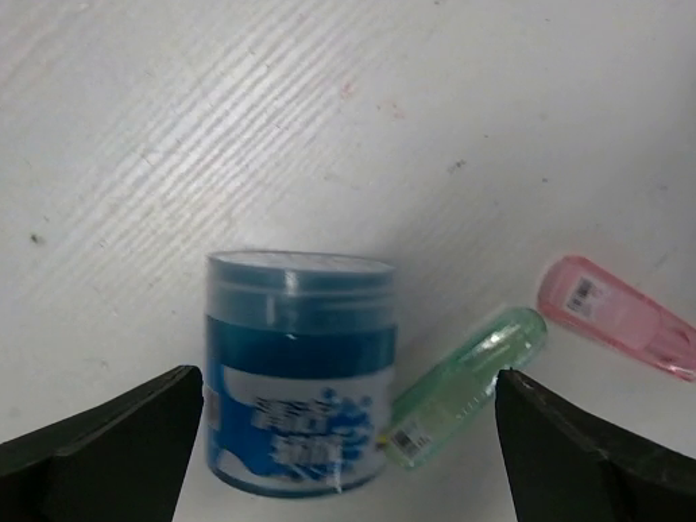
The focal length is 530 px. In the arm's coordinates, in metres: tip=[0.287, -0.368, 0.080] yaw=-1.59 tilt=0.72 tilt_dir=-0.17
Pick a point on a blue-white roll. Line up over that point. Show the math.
Blue-white roll: at (297, 375)
Going straight down, the gripper lands at: (343, 374)
Offset right in the image ≈ -0.013 m
Offset up in the image ≈ 0.001 m
Image right, in the arm's axes = (cos(yaw), sin(yaw)) = (cos(-1.59), sin(-1.59)) = (-0.019, -1.000)
Image up, in the arm's axes = (-sin(yaw), cos(yaw)) = (1.000, -0.019)
Move = offset right × image right + offset up × image up = -0.013 × (-0.019, -1.000) + 0.001 × (1.000, -0.019) = (0.001, 0.013) m
Goal = tip + move = (0.287, -0.368) + (0.001, 0.013) = (0.288, -0.355) m
Distance to move = √(0.001² + 0.013²) = 0.013 m
Lined up before the move (within 0.02 m)? 0.013 < 0.02, so yes
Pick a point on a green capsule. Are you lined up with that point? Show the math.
Green capsule: at (471, 385)
Going straight down, the gripper lands at: (343, 374)
Offset right in the image ≈ 0.056 m
Offset up in the image ≈ -0.020 m
Image right, in the arm's axes = (cos(yaw), sin(yaw)) = (cos(-1.59), sin(-1.59)) = (-0.019, -1.000)
Image up, in the arm's axes = (-sin(yaw), cos(yaw)) = (1.000, -0.019)
Move = offset right × image right + offset up × image up = 0.056 × (-0.019, -1.000) + (-0.020) × (1.000, -0.019) = (-0.021, -0.056) m
Goal = tip + move = (0.287, -0.368) + (-0.021, -0.056) = (0.266, -0.424) m
Distance to move = √((-0.021)² + (-0.056)²) = 0.060 m
Lined up (within 0.02 m)? 0.060 ≥ 0.02, so no
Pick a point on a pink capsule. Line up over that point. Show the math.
Pink capsule: at (625, 316)
Going straight down, the gripper lands at: (343, 374)
Offset right in the image ≈ 0.119 m
Offset up in the image ≈ 0.007 m
Image right, in the arm's axes = (cos(yaw), sin(yaw)) = (cos(-1.59), sin(-1.59)) = (-0.019, -1.000)
Image up, in the arm's axes = (-sin(yaw), cos(yaw)) = (1.000, -0.019)
Move = offset right × image right + offset up × image up = 0.119 × (-0.019, -1.000) + 0.007 × (1.000, -0.019) = (0.005, -0.119) m
Goal = tip + move = (0.287, -0.368) + (0.005, -0.119) = (0.292, -0.487) m
Distance to move = √(0.005² + (-0.119)²) = 0.119 m
Lined up before the move (within 0.02 m)? 0.119 ≥ 0.02, so no
